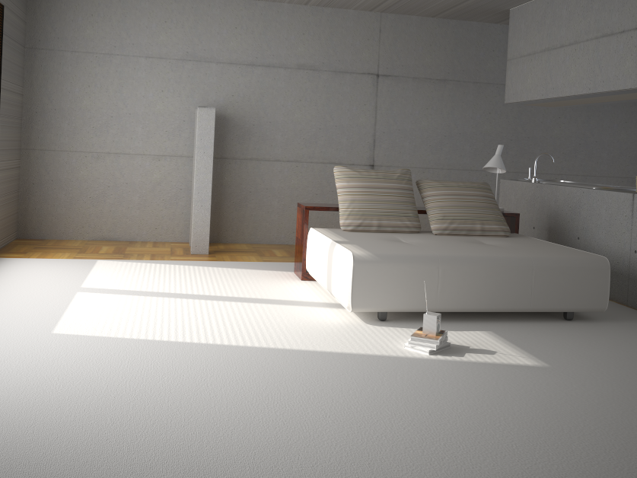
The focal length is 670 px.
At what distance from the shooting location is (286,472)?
272 centimetres

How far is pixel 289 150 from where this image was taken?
874 centimetres

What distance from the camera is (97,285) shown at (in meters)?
5.86

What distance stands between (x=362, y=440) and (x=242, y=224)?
591 centimetres

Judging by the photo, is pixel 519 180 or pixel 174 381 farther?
pixel 519 180

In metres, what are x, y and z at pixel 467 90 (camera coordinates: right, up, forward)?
(2.06, 2.04, 9.15)

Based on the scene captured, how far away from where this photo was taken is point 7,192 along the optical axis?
24.8 ft

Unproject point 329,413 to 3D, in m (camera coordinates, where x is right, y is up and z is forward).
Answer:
(0.05, -0.83, 3.32)

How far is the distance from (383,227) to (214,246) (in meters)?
2.87

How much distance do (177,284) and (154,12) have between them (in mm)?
3902

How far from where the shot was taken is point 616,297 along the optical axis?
20.7 feet

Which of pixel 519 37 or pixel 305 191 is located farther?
pixel 305 191

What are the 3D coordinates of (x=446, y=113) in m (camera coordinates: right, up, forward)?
(1.76, 1.72, 9.13)

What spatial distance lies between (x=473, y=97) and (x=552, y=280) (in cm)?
451

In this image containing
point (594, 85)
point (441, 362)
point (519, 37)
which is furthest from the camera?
point (519, 37)

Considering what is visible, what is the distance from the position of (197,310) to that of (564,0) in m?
5.08

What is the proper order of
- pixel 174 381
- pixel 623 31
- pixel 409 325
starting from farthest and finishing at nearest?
pixel 623 31 → pixel 409 325 → pixel 174 381

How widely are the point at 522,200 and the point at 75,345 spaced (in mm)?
5525

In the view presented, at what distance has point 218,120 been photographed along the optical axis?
8490mm

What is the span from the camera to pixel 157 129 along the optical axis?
8346mm

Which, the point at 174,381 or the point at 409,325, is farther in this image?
the point at 409,325

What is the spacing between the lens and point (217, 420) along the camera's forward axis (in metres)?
3.17

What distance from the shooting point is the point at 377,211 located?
6276 millimetres
